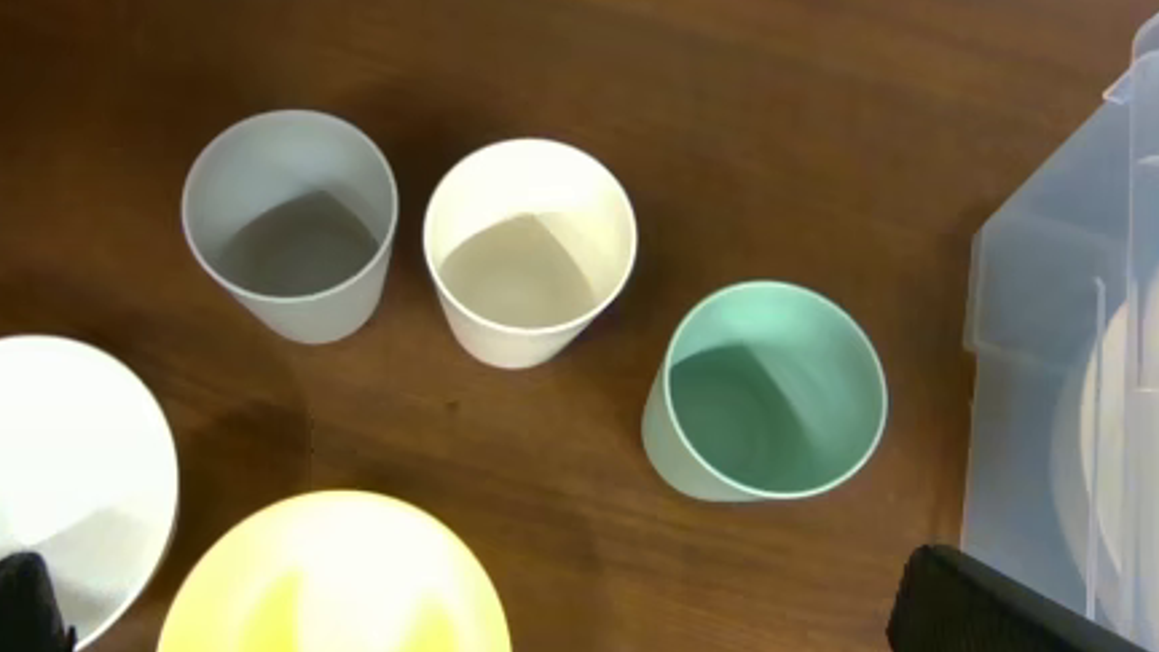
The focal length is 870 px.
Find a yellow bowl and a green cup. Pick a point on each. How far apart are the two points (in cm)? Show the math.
Yellow bowl: at (334, 645), depth ≈ 33.5 cm
Green cup: at (763, 422), depth ≈ 37.2 cm
Gap in the image plane ≈ 19.4 cm
Depth gap = 37.2 − 33.5 = 3.7 cm
Straight-line distance = √(gap in the image plane² + depth gap²) = √(19.4² + 3.7²) = 19.7 cm
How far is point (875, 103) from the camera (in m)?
0.45
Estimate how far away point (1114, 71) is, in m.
0.46
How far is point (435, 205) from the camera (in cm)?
31.8
